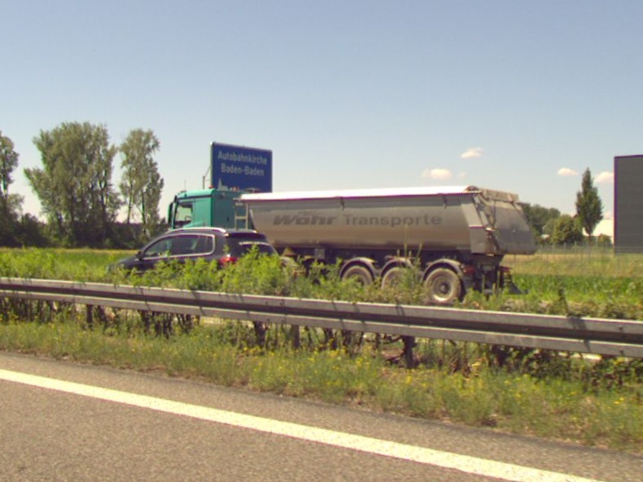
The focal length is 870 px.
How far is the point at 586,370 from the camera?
27.3 ft

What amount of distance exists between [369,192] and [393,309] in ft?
47.7

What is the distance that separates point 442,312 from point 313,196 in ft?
53.2

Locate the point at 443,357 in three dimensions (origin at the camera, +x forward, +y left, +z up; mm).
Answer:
(9407, -1307, -1213)

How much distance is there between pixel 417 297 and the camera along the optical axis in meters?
9.07

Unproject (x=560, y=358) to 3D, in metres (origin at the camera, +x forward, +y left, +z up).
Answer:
(8.13, -2.19, -1.05)

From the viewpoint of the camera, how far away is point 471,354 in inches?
402

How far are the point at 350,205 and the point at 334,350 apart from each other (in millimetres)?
13578

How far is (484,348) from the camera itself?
862 centimetres

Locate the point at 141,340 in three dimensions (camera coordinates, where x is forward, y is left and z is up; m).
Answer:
(11.25, 2.36, -1.26)

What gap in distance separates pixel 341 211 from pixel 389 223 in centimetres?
152

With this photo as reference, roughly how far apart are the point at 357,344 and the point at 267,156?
32252 millimetres

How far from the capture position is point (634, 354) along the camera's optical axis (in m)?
7.36

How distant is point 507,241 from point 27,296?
11908mm

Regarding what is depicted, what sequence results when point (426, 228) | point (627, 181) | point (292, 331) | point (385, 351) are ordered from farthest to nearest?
point (627, 181) → point (426, 228) → point (385, 351) → point (292, 331)

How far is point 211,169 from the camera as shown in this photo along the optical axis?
3796 centimetres

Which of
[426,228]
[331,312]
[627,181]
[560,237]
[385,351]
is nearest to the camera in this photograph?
[331,312]

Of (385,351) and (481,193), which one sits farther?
(481,193)

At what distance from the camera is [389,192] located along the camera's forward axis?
22.9 m

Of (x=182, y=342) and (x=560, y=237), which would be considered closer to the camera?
(x=182, y=342)

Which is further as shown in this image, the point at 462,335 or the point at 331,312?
the point at 331,312

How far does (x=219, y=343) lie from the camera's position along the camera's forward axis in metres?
11.0

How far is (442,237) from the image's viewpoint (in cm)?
2204
